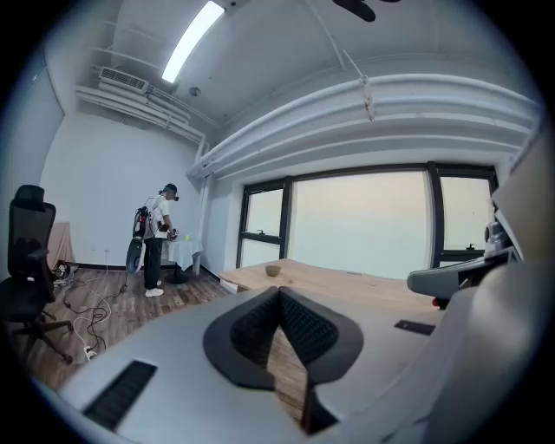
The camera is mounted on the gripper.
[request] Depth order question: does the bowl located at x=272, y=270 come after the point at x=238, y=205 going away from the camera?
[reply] Nope.
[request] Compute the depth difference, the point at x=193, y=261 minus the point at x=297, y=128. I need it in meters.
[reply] Around 1.14 m.
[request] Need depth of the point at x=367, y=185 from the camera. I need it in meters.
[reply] Around 1.20 m.
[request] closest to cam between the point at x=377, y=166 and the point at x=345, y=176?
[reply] The point at x=377, y=166.
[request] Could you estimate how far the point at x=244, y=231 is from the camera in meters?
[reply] Around 2.20 m.
